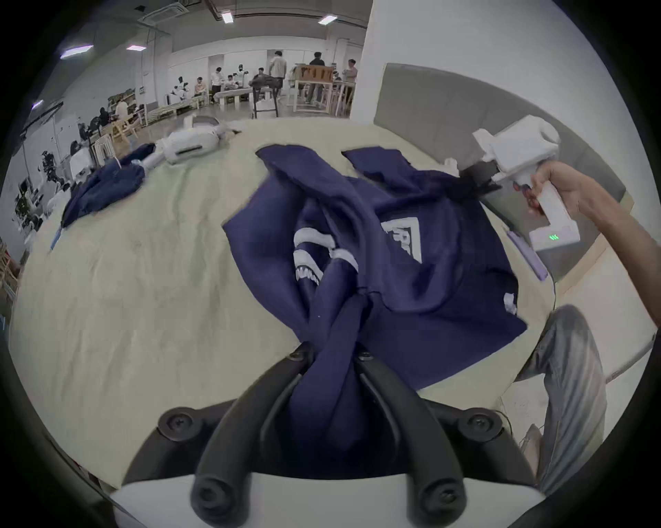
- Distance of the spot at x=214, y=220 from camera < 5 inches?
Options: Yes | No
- No
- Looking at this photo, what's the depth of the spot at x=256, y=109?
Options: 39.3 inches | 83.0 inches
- 83.0 inches
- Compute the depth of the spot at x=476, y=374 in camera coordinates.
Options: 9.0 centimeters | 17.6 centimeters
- 17.6 centimeters
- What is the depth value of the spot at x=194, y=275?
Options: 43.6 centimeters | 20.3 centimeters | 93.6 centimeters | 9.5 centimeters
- 20.3 centimeters
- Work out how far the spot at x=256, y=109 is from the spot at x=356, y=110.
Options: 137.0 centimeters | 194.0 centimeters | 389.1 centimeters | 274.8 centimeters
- 194.0 centimeters
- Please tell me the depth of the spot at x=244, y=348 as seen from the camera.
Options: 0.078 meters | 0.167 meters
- 0.167 meters
